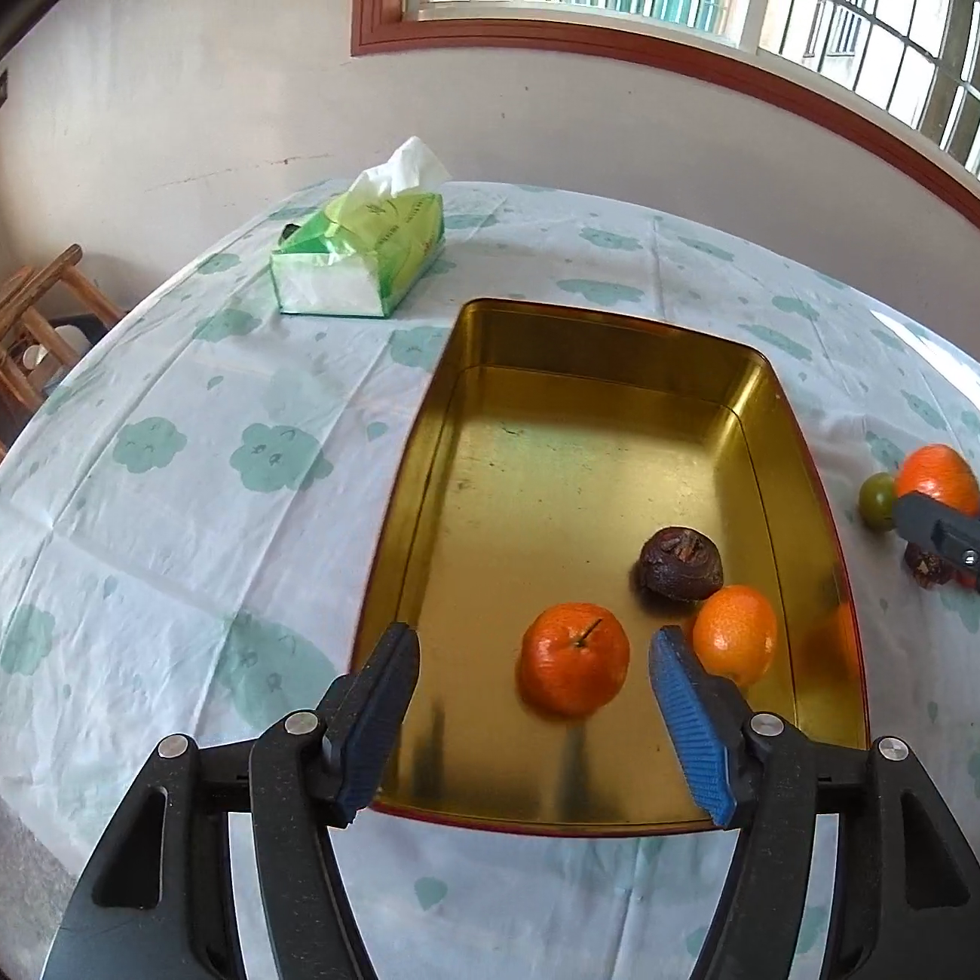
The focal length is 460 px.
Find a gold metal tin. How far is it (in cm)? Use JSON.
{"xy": [605, 339], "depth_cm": 24.3}
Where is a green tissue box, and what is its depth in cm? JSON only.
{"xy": [360, 249], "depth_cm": 25.6}
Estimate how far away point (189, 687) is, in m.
0.15
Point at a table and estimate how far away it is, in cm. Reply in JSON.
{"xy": [152, 451], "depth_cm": 21.0}
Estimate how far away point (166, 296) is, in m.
0.31
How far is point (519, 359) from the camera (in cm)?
25.8
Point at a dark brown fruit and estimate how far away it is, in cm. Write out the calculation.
Pixel: (681, 564)
Edge pixels: (672, 601), (691, 528)
Size in pixels = sqrt((691 - 672)^2 + (601 - 528)^2) = 75 px
Real size ≈ 3.2 cm
Distance = focal length * real size / size in pixels = 460 * 3.2 / 75 = 19.6 cm
